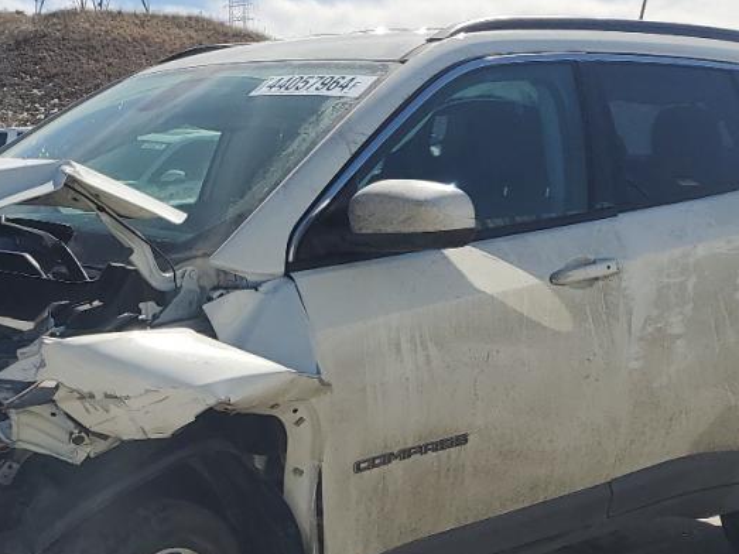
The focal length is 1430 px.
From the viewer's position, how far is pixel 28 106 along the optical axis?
165ft

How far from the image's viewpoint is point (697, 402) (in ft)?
15.5

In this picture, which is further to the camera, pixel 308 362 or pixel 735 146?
pixel 735 146

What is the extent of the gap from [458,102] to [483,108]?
0.38ft

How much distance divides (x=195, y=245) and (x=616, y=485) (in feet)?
5.28

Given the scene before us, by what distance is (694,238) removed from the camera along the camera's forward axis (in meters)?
4.71

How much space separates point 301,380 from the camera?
11.0 feet

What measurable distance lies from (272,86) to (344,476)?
1.32m

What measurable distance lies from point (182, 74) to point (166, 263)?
53.3 inches

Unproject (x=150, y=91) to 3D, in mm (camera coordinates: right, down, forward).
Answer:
(-725, -614, 4759)

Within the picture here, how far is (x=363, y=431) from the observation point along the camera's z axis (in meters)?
3.62

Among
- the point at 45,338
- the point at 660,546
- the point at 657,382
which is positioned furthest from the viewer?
the point at 660,546

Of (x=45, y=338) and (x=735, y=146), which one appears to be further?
(x=735, y=146)

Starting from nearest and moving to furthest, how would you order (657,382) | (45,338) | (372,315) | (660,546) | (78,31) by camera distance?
(45,338), (372,315), (657,382), (660,546), (78,31)

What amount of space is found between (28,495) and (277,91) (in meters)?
1.58

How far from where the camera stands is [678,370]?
4.62m

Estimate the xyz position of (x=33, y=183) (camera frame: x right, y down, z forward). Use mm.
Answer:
(-776, -221, 3277)

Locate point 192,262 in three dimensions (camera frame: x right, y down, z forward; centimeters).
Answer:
(-45, -4, 363)

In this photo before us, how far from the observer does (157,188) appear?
162 inches

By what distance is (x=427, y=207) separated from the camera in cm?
361

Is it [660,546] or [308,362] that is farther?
[660,546]

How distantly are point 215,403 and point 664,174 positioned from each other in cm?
223

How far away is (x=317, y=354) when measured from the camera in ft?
11.5
